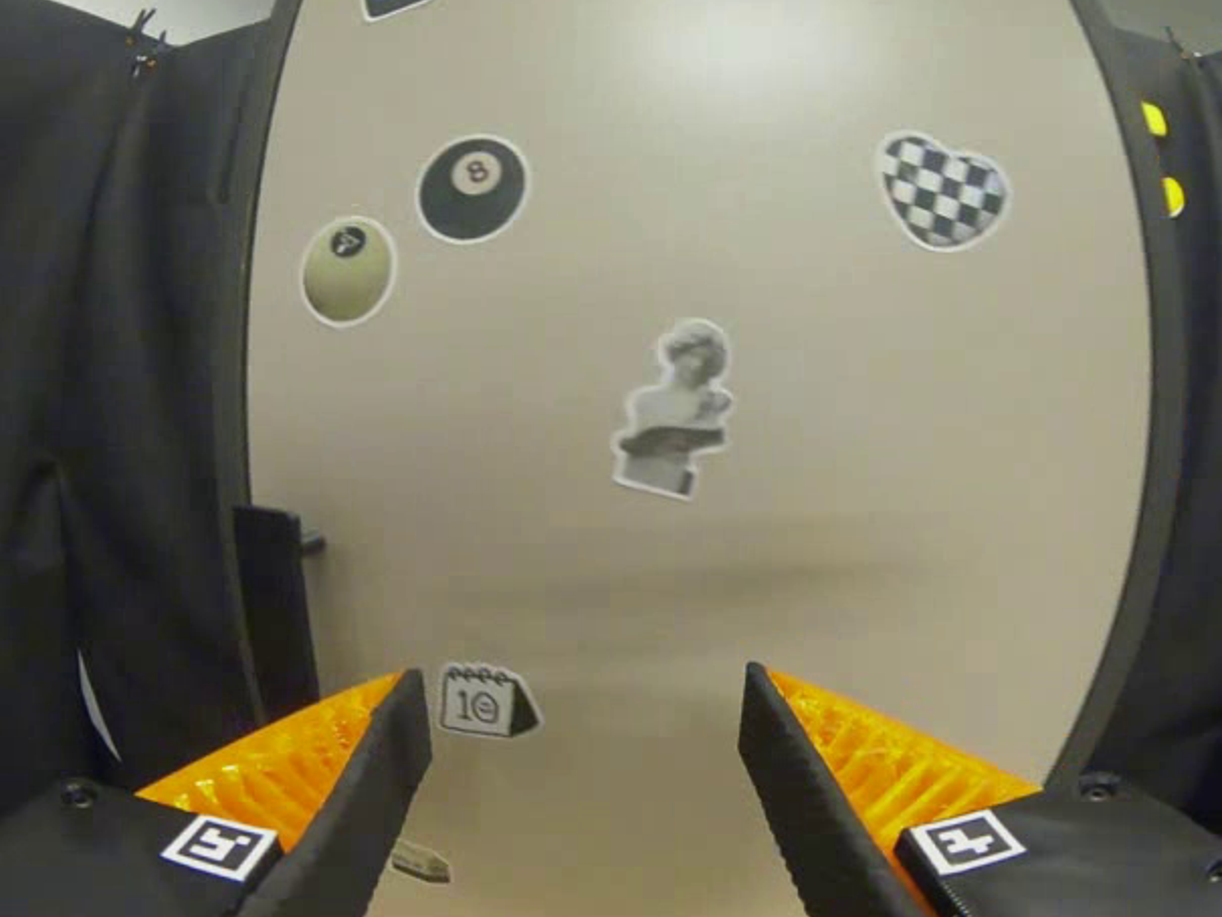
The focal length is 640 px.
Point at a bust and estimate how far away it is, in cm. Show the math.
Pixel: (677, 411)
Endpoints: (632, 391), (725, 424)
Span in the image = sqrt((725 - 632)**2 + (424 - 391)**2) = 99 px
Physical span ~ 3.4 cm
Distance = focal length * physical span / span in the image = 640 * 3.4 / 99 = 22.0 cm
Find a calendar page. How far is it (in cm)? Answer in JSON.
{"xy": [483, 699], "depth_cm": 23.7}
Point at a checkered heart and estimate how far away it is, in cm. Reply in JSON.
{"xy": [942, 188], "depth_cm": 18.9}
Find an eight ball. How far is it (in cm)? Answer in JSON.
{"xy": [471, 188], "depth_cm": 22.9}
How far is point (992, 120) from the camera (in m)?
0.182
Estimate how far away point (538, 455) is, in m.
0.226
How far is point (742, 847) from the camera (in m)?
0.218
